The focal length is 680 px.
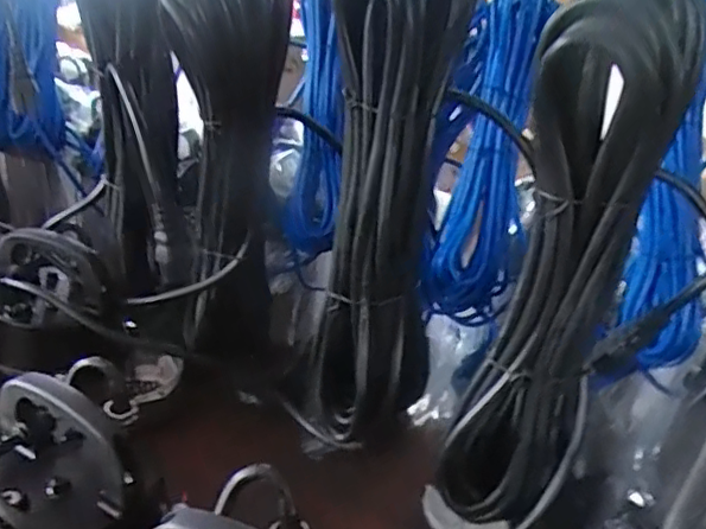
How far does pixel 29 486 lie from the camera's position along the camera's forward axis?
0.42 metres

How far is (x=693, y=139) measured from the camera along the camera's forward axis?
0.65 m

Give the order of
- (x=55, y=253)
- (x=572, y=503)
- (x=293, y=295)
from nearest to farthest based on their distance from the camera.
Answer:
(x=55, y=253) → (x=572, y=503) → (x=293, y=295)

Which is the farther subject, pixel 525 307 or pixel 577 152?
pixel 525 307

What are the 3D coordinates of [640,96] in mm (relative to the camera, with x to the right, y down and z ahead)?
(144, -84, 345)

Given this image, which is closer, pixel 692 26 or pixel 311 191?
pixel 692 26

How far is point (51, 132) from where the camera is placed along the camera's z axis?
1.10 m

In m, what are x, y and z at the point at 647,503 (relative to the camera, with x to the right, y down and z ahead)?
(0.318, 0.259, 0.759)

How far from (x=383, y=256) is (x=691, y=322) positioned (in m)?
0.35

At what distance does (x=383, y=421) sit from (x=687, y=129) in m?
0.54

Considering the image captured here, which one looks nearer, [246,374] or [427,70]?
[427,70]

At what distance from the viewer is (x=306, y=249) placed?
3.024 ft

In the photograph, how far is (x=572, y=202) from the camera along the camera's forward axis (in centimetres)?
38.9

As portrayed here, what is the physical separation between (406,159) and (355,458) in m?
0.62

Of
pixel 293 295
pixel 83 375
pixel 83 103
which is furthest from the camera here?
pixel 83 103

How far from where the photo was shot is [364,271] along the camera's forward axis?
47.8cm

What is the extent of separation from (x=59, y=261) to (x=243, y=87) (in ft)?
0.87

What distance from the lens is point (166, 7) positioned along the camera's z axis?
0.47 metres

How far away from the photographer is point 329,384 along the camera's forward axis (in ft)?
1.75

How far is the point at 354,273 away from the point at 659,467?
0.48 metres

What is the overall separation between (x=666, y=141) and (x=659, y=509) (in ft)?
1.74

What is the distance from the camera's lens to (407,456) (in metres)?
0.96

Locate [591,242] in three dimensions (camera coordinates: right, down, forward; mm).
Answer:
(137, -13, 397)
